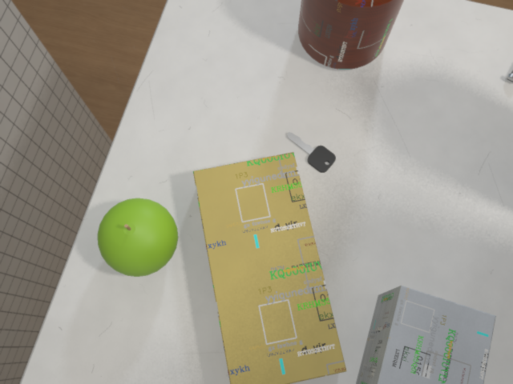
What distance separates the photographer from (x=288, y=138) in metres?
0.457

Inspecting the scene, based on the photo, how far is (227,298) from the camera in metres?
0.381

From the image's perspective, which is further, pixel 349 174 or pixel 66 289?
pixel 349 174

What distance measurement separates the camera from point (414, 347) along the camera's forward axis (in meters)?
0.336

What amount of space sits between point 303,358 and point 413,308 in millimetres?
89

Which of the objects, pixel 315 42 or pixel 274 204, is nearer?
pixel 274 204

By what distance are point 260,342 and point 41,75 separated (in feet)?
2.378

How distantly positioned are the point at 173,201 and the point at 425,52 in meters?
0.282

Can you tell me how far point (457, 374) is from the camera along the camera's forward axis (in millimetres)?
330

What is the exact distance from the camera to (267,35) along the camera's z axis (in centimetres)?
49.2

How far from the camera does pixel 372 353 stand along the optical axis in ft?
1.219

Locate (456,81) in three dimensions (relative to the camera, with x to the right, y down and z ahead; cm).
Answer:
(19.1, -10.6, 47.6)

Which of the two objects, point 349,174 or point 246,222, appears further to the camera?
point 349,174

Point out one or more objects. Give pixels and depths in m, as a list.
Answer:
- box (267, 273): 0.386 m

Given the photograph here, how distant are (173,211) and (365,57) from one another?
0.740 feet

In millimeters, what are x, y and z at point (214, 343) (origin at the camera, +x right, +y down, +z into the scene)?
(-34, 124, 406)

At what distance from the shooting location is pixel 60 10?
5.094 ft

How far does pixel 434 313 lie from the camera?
13.47 inches
